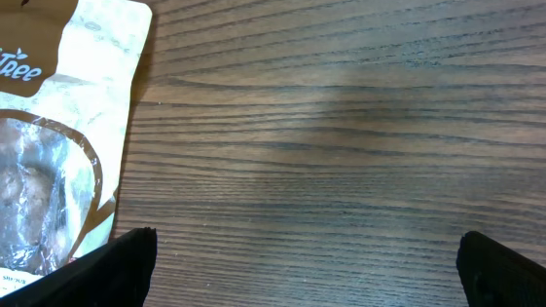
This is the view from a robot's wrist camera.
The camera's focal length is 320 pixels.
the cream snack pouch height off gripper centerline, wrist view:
5.0 cm up.
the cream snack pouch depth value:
16.9 cm.
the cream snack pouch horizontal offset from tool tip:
12.9 cm to the left.
